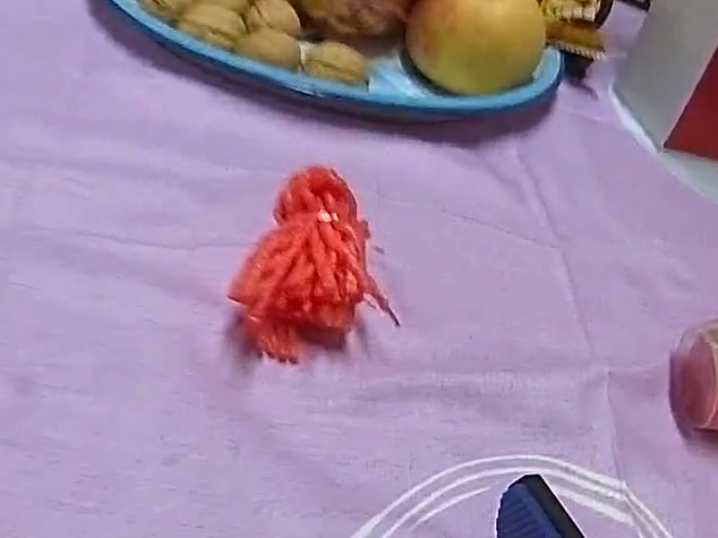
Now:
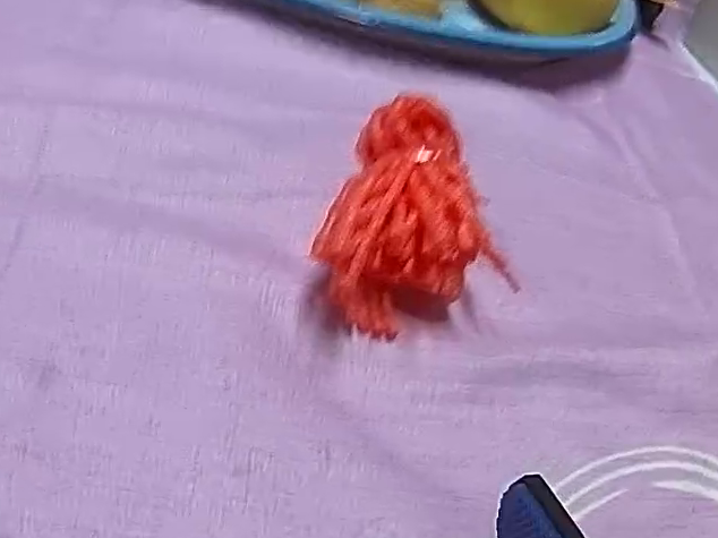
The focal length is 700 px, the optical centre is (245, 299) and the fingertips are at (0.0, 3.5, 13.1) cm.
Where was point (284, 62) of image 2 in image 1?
[230, 126]
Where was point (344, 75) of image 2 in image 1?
[280, 137]
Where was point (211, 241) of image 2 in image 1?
[157, 283]
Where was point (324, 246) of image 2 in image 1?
[238, 290]
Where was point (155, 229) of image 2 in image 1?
[115, 272]
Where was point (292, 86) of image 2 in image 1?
[235, 148]
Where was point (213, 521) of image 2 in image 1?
[148, 498]
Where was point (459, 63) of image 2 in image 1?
[384, 123]
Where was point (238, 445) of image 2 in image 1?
[170, 441]
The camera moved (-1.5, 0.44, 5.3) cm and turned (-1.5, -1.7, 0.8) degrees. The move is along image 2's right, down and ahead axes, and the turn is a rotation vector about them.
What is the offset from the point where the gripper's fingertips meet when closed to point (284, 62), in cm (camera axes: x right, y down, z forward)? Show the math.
In image 1: (230, 126)
Lens distortion: too large to triangulate
Depth by eye ≈ 27.2 cm
Right of the camera ≈ 1.6 cm
Down from the camera ≈ -9.6 cm
Offset = (right, down, depth) - fingertips = (1.6, -9.6, 27.2) - (0.0, 3.5, 13.1) = (1.6, -13.1, 14.1) cm
Between the fingers? no
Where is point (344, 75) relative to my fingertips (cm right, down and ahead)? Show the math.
In image 1: (280, 137)
Lens distortion: too large to triangulate
Depth by eye ≈ 27.2 cm
Right of the camera ≈ 4.1 cm
Down from the camera ≈ -9.1 cm
Offset = (right, down, depth) - fingertips = (4.1, -9.1, 27.2) - (0.0, 3.5, 13.1) = (4.1, -12.6, 14.1) cm
Between the fingers? no
